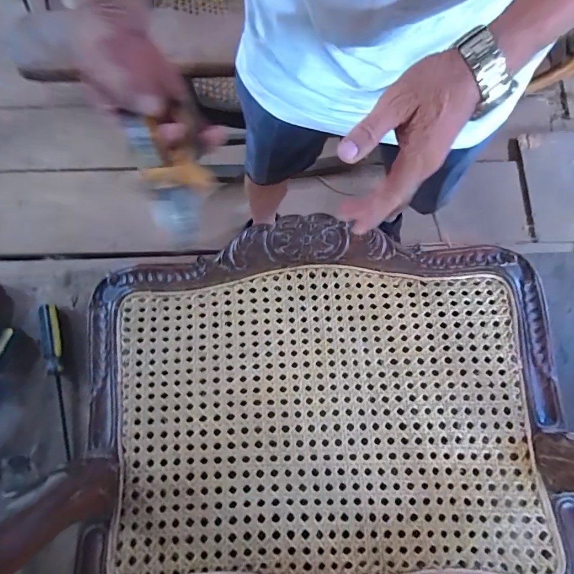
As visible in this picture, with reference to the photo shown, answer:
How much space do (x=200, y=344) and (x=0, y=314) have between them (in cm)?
27.4

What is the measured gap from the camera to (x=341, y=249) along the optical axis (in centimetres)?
46.0

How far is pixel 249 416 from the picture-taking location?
0.41 m

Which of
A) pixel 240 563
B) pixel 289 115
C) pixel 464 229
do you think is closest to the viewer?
pixel 240 563

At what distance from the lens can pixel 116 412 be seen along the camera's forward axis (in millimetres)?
412

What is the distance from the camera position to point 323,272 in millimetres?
450

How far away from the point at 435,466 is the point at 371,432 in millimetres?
72

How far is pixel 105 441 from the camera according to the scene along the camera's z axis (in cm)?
40.4

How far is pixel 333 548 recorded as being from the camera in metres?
0.37

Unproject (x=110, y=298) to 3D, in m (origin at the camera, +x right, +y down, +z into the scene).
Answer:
(-0.213, 0.014, 0.451)

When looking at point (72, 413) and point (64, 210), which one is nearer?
point (72, 413)

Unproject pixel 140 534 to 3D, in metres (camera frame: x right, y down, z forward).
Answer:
(-0.148, 0.250, 0.378)

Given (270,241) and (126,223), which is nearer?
(270,241)

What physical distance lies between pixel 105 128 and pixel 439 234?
1.18m

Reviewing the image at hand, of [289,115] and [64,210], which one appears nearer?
[289,115]

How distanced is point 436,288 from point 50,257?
4.004ft

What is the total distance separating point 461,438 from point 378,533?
0.422ft

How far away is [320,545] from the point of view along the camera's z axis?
1.215ft

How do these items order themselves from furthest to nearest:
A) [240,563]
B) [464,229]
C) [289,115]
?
[464,229] > [289,115] > [240,563]

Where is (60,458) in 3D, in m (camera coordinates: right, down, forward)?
(-0.264, 0.200, 0.436)

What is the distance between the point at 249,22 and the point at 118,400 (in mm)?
509

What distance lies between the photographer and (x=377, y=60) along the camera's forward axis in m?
0.44

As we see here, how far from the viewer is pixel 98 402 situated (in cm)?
41.5
